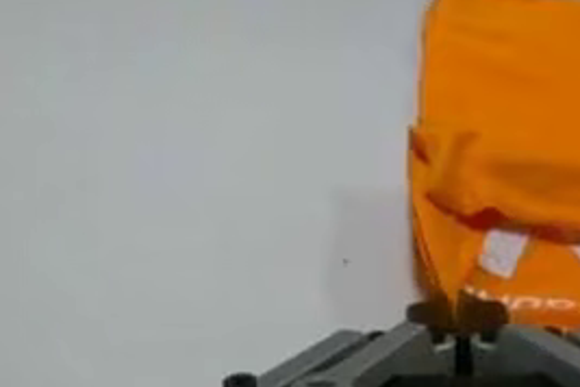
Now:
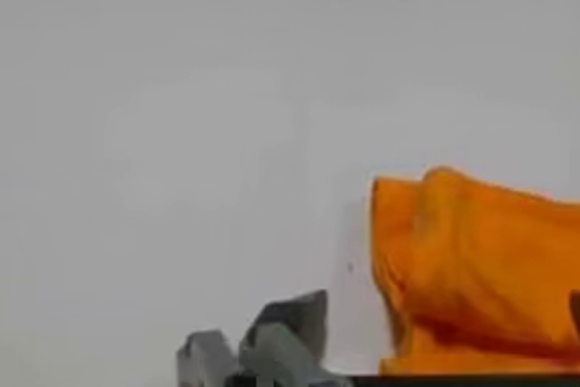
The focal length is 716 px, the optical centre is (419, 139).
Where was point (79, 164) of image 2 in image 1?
[97, 162]
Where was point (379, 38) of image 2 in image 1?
[411, 34]
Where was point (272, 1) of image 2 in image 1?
[306, 2]
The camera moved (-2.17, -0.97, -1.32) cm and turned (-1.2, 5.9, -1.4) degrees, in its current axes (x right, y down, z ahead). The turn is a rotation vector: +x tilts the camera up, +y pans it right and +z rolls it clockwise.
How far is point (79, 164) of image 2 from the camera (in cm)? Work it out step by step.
Match in image 1: (97, 162)
Lens distortion: small
Corrected for the turn = (97, 162) rotated by (1.2, -5.9, 1.4) degrees = (4, 139)
Parallax in x = 4 - 79 = -75 px
Pixels from centre = 4 - 419 = -415 px
Depth = (focal length × move right - pixels from centre × move ahead) / parallax = (716 × (-2.17) - (-415) × (-1.32)) / (-75) = (-1553.72 - 547.8) / (-75) = -2101.52 / (-75) = 28.0 cm
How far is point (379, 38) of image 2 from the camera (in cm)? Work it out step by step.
Match in image 1: (411, 34)
Lens distortion: small
Corrected for the turn = (411, 34) rotated by (1.2, -5.9, 1.4) degrees = (340, 17)
Parallax in x = 340 - 379 = -39 px
Pixels from centre = 340 - 419 = -79 px
Depth = (focal length × move right - pixels from centre × move ahead) / parallax = (716 × (-2.17) - (-79) × (-1.32)) / (-39) = (-1553.72 - 104.28) / (-39) = -1658 / (-39) = 42.5 cm
